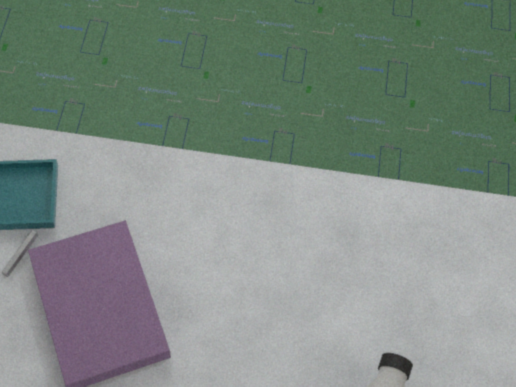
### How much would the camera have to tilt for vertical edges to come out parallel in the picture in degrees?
61 degrees

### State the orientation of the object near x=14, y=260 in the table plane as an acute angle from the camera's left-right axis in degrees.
63 degrees

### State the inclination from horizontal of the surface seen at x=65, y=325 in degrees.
0 degrees

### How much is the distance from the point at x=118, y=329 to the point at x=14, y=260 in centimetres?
13cm

